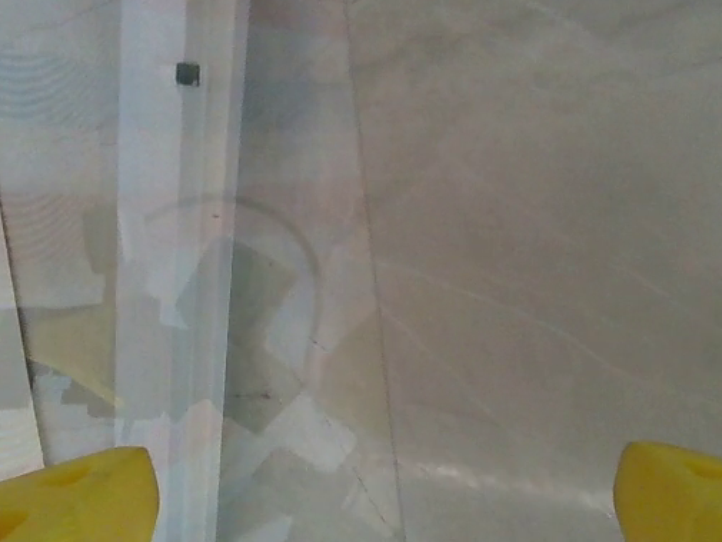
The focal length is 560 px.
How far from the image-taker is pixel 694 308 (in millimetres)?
107

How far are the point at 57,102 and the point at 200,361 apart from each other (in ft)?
0.293

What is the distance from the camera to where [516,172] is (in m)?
0.116

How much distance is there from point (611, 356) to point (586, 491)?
31 mm

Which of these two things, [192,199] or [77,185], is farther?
[77,185]

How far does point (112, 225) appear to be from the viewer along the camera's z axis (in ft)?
0.534

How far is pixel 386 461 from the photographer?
14.1 centimetres

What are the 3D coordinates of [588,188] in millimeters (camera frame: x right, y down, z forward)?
(45, -17, 111)

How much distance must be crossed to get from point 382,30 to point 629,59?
0.051 metres

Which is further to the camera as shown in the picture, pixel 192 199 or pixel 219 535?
pixel 219 535

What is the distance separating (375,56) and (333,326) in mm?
64

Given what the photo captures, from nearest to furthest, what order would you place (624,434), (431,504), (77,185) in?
(624,434)
(431,504)
(77,185)

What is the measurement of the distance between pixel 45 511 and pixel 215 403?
7.2cm

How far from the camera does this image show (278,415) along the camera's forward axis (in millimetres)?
151

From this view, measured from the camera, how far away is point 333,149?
13.1 centimetres

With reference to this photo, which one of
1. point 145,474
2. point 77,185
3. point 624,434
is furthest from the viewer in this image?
point 77,185

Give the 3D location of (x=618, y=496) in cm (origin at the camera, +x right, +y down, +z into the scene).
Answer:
(4.4, 3.8, 9.4)

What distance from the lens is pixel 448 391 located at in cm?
13.1

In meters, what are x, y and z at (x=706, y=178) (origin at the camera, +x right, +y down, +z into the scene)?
(0.064, -0.017, 0.102)

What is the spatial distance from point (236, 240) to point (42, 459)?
118 millimetres

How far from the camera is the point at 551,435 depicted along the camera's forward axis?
0.123m

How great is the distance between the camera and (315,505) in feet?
0.499

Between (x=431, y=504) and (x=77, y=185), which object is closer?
(x=431, y=504)
